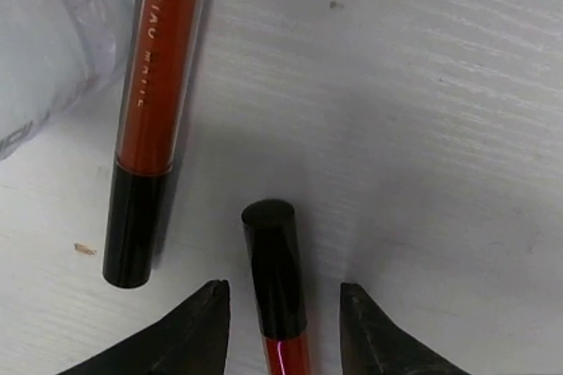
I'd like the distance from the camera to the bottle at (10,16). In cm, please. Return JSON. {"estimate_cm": 8.2}
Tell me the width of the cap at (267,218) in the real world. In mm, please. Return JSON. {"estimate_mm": 13}
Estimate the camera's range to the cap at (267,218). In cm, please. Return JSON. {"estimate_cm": 13.1}
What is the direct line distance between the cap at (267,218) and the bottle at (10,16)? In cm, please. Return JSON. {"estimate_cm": 6.9}
